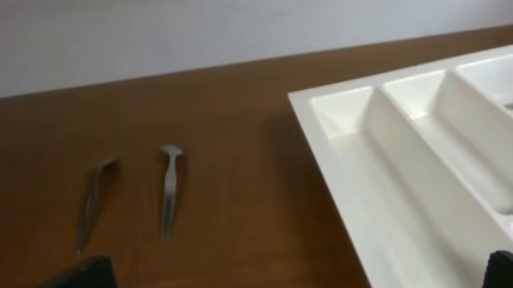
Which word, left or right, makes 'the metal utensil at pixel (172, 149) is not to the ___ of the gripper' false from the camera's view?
left

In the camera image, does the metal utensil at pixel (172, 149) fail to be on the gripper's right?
yes

